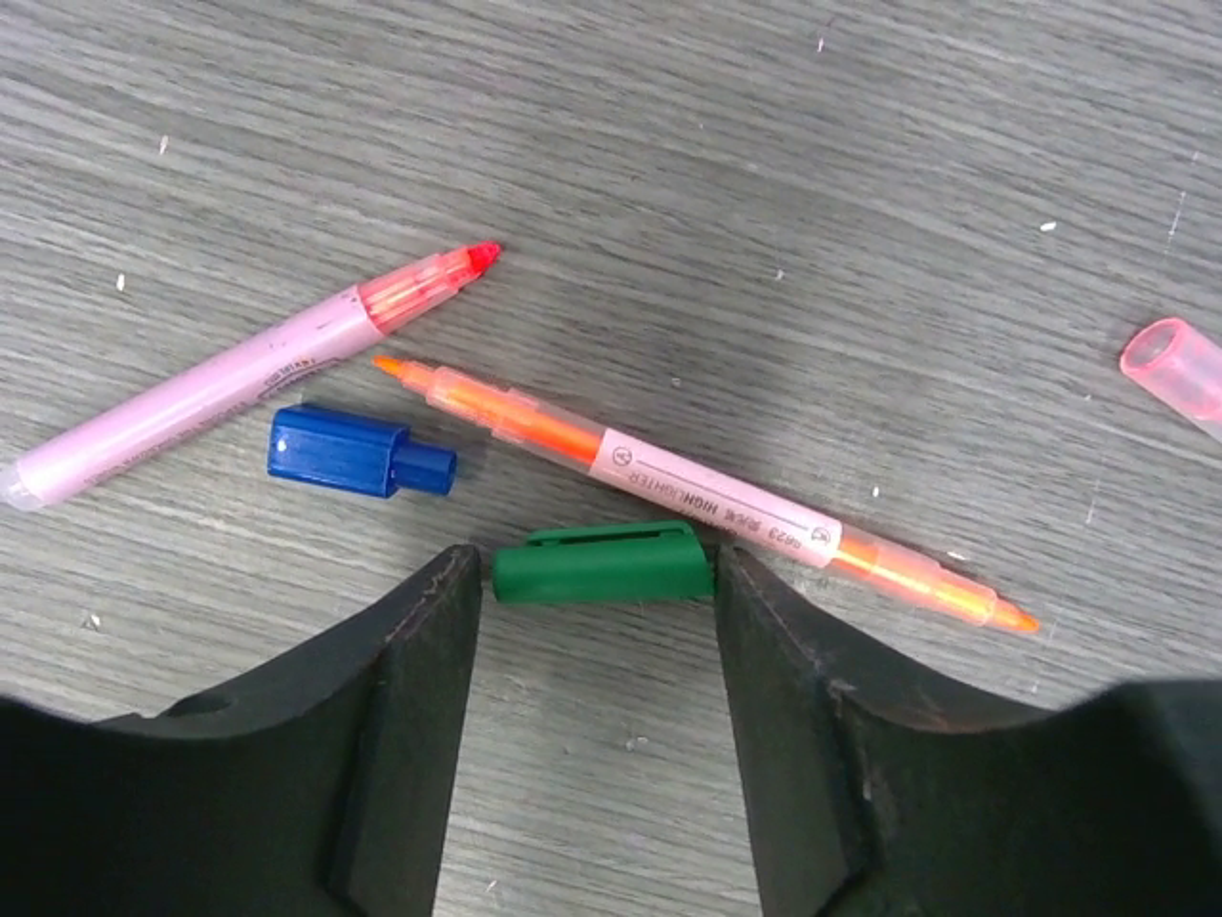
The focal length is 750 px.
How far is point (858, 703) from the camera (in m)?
0.069
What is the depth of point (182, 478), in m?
0.150
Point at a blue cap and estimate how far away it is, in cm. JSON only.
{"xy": [319, 447], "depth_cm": 13.7}
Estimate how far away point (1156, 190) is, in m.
0.135
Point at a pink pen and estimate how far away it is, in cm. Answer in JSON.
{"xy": [371, 310], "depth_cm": 13.4}
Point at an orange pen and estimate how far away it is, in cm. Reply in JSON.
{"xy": [604, 453], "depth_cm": 14.0}
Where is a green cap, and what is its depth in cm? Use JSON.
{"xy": [646, 562], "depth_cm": 14.2}
